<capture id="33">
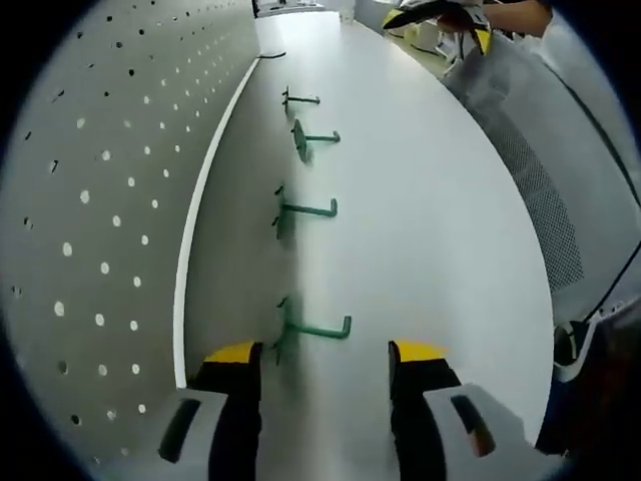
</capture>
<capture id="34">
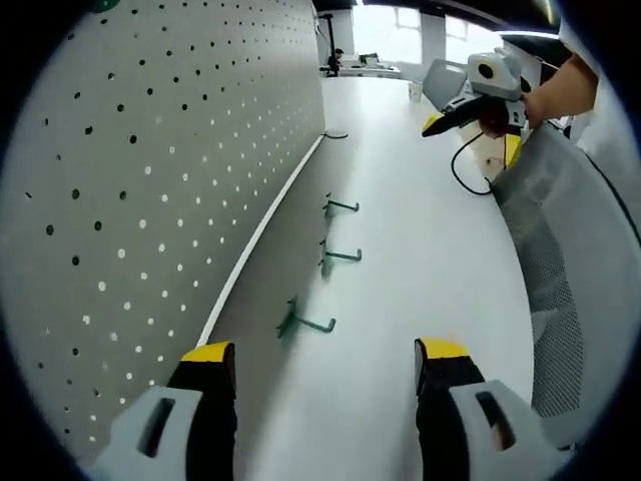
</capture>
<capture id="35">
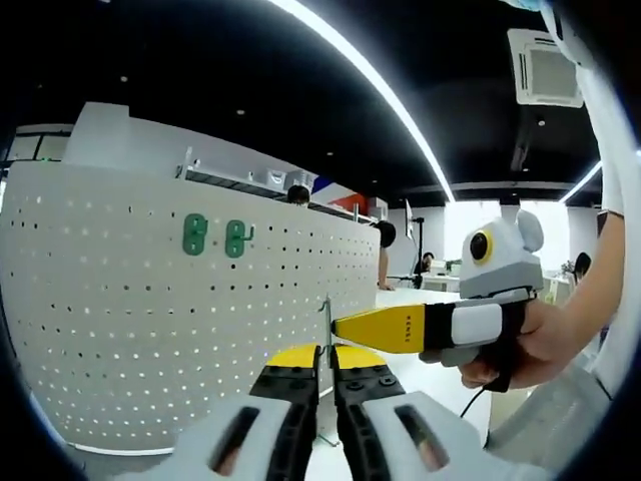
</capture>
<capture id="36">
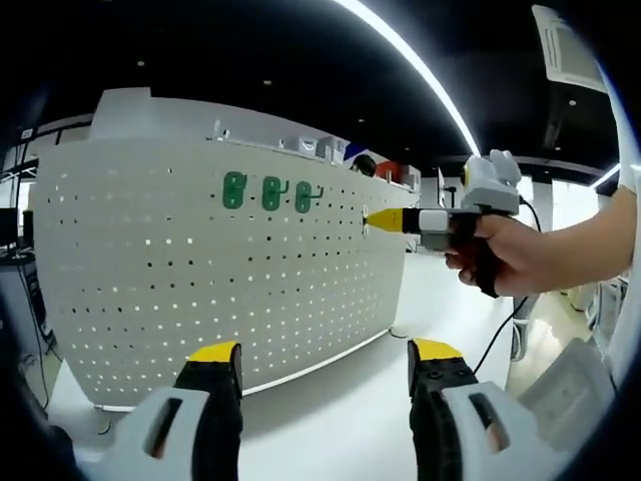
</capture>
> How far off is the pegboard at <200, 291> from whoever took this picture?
Approximately 222 millimetres
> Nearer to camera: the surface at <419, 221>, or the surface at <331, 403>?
The surface at <419, 221>
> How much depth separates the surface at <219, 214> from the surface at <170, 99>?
Approximately 1434 millimetres
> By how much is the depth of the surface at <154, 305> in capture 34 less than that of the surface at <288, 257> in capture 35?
184 millimetres
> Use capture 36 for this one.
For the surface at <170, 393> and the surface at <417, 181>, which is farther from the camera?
The surface at <417, 181>
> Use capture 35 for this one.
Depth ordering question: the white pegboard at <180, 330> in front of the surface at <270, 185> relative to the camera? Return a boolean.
True
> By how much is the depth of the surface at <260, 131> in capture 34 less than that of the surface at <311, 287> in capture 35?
117 millimetres
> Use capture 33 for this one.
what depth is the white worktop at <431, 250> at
Approximately 145 millimetres
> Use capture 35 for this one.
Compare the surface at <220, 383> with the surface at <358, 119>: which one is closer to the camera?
The surface at <220, 383>
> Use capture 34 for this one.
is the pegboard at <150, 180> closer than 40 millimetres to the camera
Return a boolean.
False
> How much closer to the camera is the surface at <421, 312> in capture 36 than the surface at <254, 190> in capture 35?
1950 millimetres
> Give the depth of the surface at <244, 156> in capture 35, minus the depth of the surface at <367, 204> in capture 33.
2589 millimetres
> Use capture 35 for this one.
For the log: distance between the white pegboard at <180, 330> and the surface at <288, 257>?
Approximately 178 millimetres
